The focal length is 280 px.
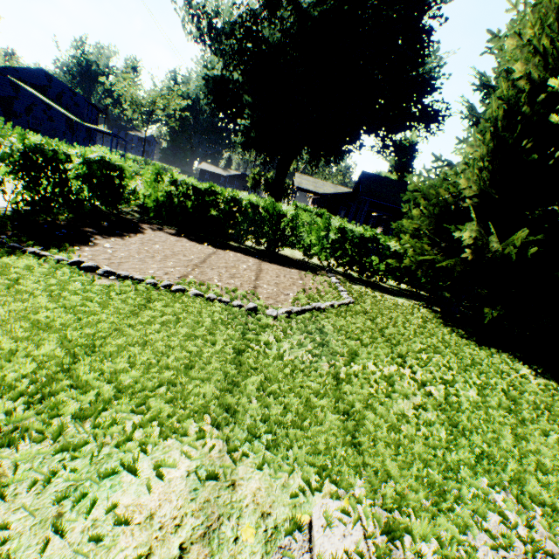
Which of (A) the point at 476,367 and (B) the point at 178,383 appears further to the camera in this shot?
(A) the point at 476,367

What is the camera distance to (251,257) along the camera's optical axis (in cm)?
905

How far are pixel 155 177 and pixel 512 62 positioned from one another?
10.1m

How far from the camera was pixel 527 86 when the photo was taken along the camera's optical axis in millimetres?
6305

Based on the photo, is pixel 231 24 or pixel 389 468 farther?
pixel 231 24

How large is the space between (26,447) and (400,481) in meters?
2.80

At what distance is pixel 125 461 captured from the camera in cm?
189

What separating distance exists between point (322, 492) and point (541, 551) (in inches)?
68.0

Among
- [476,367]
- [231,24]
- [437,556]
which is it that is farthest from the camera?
[231,24]

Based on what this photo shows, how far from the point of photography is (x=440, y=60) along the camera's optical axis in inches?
993

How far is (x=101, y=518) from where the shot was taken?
5.25 ft

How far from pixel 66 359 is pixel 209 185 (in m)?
8.07

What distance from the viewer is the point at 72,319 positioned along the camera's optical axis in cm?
323

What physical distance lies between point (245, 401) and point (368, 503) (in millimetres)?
1281

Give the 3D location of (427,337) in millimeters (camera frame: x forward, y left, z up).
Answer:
(6074, -3217, -1262)

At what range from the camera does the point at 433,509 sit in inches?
88.1

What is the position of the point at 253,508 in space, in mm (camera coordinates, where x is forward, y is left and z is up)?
(1878, 173, -1540)

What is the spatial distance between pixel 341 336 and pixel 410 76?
27.7m

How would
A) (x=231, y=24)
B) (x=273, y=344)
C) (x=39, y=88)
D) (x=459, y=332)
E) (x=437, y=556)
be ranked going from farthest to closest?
(x=39, y=88), (x=231, y=24), (x=459, y=332), (x=273, y=344), (x=437, y=556)

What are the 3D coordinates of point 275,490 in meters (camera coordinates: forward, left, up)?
(2.01, 0.03, -1.52)

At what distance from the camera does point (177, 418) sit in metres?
2.33

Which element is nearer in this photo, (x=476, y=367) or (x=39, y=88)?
(x=476, y=367)

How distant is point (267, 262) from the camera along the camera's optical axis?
8.96 meters
